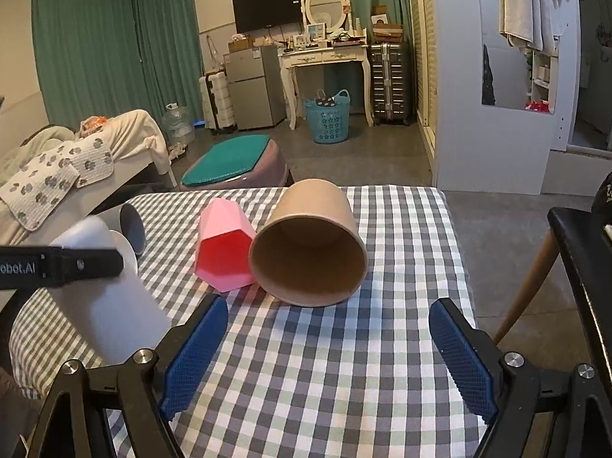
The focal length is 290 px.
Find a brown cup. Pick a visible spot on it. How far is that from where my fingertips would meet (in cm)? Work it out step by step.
Where the fingertips would meet: pixel (332, 299), depth ≈ 12.9 cm
Brown cup: pixel (307, 256), depth ≈ 27.2 cm
Forward = object depth − fingertip depth = 27.2 − 12.9 = 14.3 cm
Right of the fingertips ≈ -2.3 cm
Down from the fingertips ≈ -0.1 cm
Straight-line distance = √(forward² + right² + down²) = √(14.3² + (-2.3)² + (-0.1)²) = 14.5 cm
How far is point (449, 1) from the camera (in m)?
0.827
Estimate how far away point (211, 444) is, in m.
0.131
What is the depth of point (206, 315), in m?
0.092
